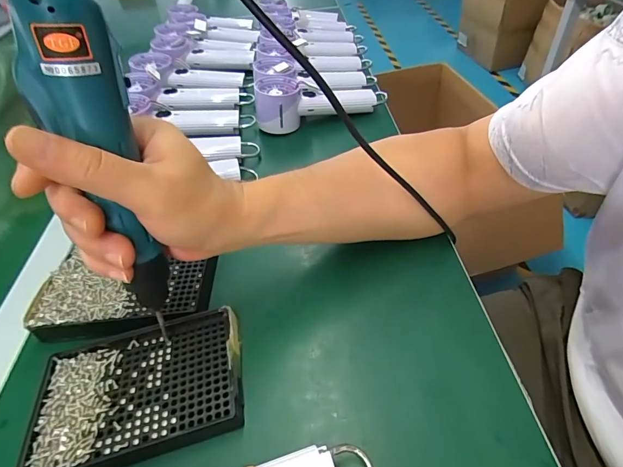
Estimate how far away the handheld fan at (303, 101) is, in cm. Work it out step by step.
Endpoints: (254, 93), (383, 102)
True size ~ 19.1 cm
Size in the image = sqrt((383 - 254)**2 + (102 - 93)**2) = 129 px
Focal length ~ 370 px
Distance = focal length * true size / size in the image = 370 * 19.1 / 129 = 54.8 cm
